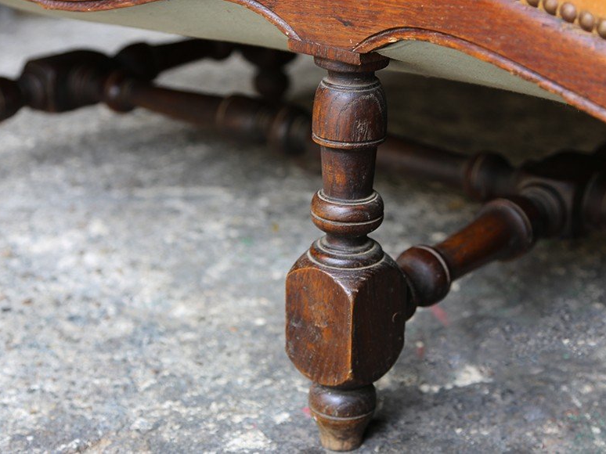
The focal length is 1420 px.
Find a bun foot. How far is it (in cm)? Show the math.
Position in the image: (342, 415)
Endpoints: (342, 390), (342, 451)
Size in the image = 451 − 390 = 61 px
Actual size ≈ 4.6 cm
Distance from the camera = focal length × actual size ÷ size in the image = 1420 × 4.6 ÷ 61 = 107.1 cm
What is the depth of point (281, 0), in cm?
100.9
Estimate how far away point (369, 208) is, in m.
1.055
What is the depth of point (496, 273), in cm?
135.6
